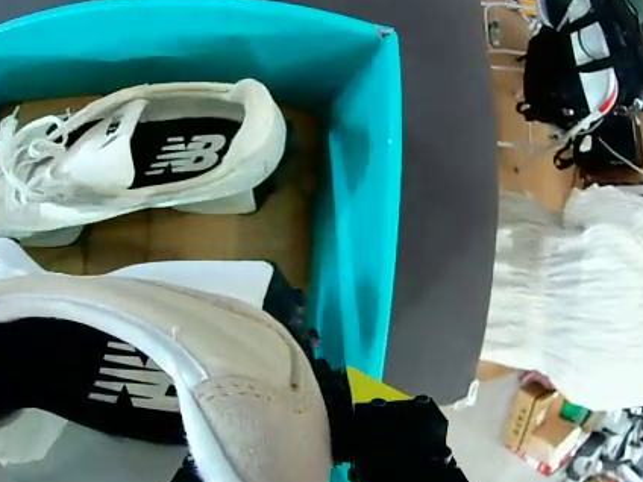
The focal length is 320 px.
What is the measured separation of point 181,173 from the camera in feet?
0.690

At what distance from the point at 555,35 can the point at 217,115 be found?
1184 millimetres

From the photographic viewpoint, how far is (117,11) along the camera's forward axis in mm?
118

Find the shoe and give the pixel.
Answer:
[128, 391]

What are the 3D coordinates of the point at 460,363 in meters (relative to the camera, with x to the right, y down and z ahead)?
(0.176, 0.154, 0.359)

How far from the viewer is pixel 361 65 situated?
19.2 centimetres

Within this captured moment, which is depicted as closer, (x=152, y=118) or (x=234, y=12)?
(x=234, y=12)

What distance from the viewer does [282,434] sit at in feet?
0.208

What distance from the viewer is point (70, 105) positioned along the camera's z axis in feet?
0.705

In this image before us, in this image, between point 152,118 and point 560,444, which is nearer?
point 152,118

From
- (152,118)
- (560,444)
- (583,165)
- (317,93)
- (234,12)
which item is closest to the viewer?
(234,12)

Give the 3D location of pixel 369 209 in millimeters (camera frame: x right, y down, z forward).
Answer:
(27, -18, 180)

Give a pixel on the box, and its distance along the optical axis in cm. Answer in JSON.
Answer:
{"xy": [361, 178], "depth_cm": 19.3}

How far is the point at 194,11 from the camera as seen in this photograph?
133mm

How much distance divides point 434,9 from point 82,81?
0.412 meters

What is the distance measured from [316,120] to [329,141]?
0.043 m

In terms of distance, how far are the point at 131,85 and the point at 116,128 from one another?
0.109 m

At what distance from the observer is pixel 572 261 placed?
0.423 metres

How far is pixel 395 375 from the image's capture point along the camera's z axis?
0.331 metres
